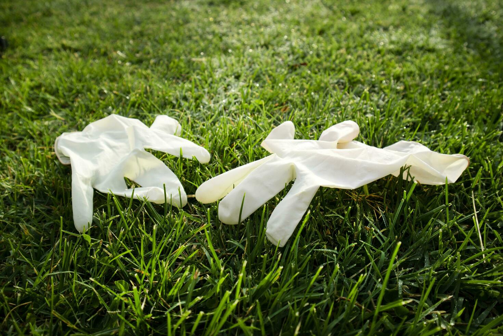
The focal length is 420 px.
Can I get the width of the white latex glove near x=318, y=172? A rough figure will do. Tell me briefly.
The estimated width of the white latex glove near x=318, y=172 is 9 cm.
the depth at the white latex glove near x=318, y=172? A rough figure will do. Tell me briefly.
The depth of the white latex glove near x=318, y=172 is 34 cm.
What's the span of the white latex glove near x=318, y=172 along its longest direction? A rough figure will do. Tell me briefly.
The real-world length of the white latex glove near x=318, y=172 comes to approximately 22 cm.
